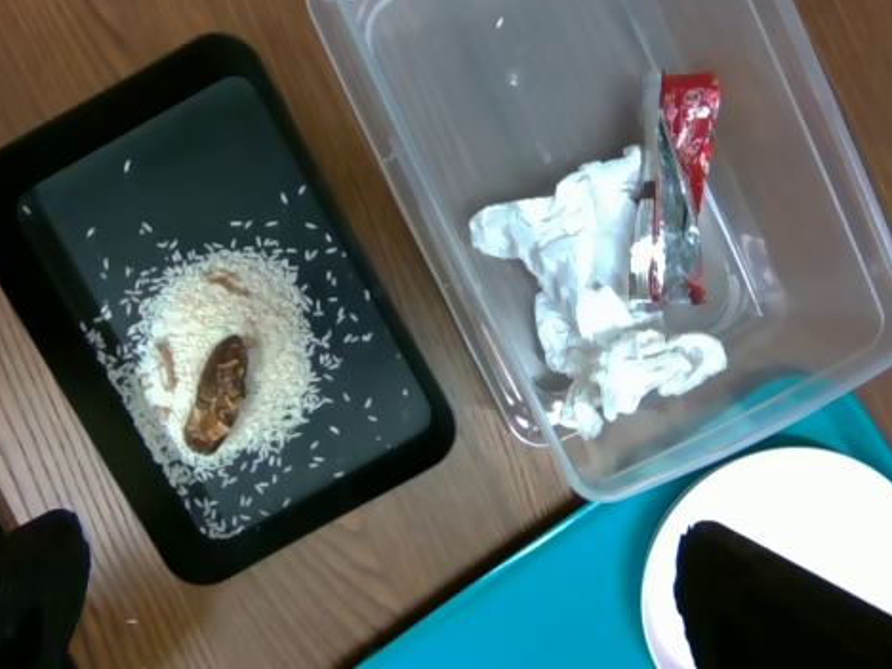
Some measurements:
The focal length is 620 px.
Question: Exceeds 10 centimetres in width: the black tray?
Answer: yes

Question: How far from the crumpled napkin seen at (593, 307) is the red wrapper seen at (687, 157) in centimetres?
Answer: 10 centimetres

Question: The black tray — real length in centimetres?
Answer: 28 centimetres

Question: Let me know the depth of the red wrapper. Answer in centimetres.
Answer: 33 centimetres

